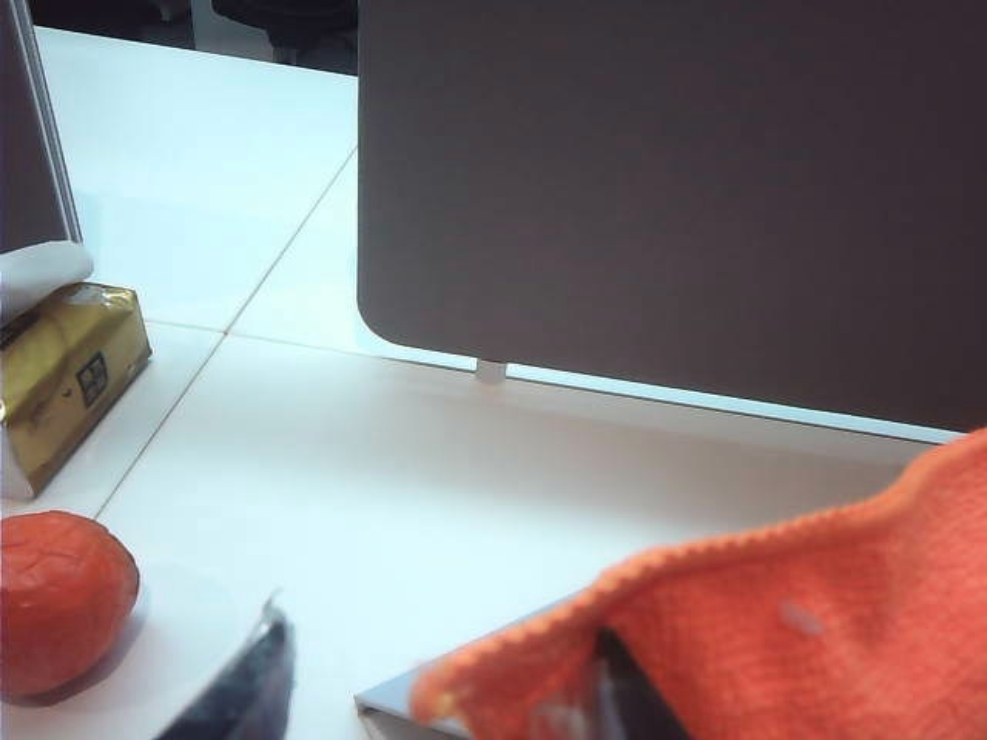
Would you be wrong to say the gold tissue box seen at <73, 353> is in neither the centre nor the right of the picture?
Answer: No.
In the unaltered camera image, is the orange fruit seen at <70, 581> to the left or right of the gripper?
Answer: Left.
